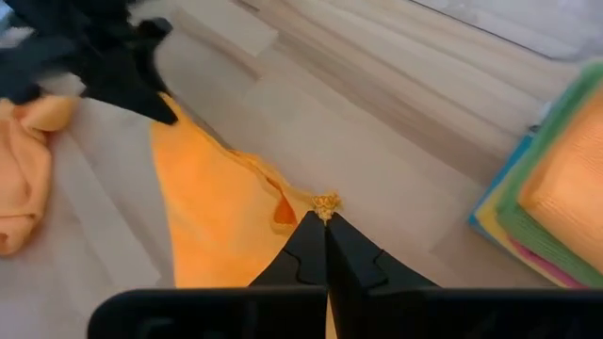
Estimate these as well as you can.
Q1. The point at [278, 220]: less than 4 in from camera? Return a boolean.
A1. False

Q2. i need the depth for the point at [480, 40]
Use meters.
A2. Approximately 0.280 m.

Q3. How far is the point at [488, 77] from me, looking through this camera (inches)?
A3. Approximately 10.4 in.

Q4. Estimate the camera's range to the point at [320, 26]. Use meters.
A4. Approximately 0.343 m.

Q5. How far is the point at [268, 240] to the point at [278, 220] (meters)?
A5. Approximately 0.019 m.

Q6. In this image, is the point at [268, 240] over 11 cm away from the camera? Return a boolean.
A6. True

